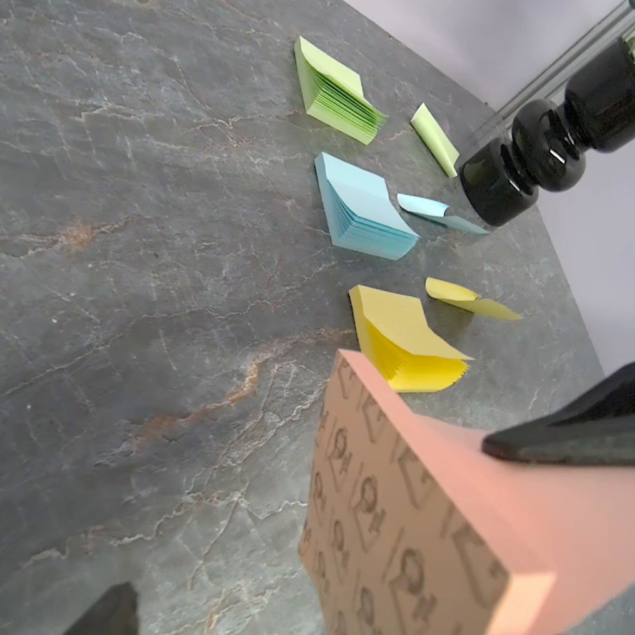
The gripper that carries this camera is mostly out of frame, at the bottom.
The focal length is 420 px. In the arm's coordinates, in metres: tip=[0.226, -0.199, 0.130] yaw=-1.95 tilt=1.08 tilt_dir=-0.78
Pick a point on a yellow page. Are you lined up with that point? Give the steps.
Yellow page: at (473, 303)
Where the gripper would land if it went straight down: (139, 603)
Error right in the picture ≈ 0.279 m
Error up in the picture ≈ 0.245 m
Picture right, in the arm's axes = (cos(yaw), sin(yaw)) = (cos(-1.95), sin(-1.95)) = (-0.370, -0.929)
Picture up, in the arm's axes = (-sin(yaw), cos(yaw)) = (0.929, -0.370)
Move = error right × picture right + error up × picture up = 0.279 × (-0.370, -0.929) + 0.245 × (0.929, -0.370) = (0.124, -0.350) m
Goal = tip + move = (0.226, -0.199) + (0.124, -0.350) = (0.350, -0.549) m
Length of the move = √(0.124² + (-0.350)²) = 0.371 m
Lined up (within 0.02 m)? 0.371 ≥ 0.02, so no
